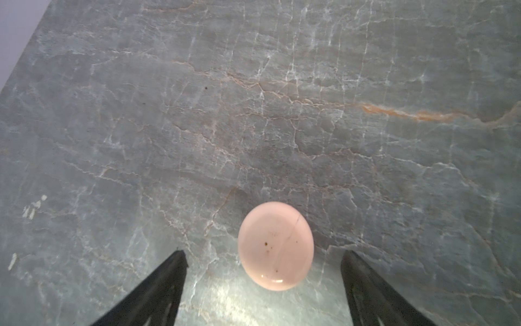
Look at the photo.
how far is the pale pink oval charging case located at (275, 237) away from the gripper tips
2.1cm.
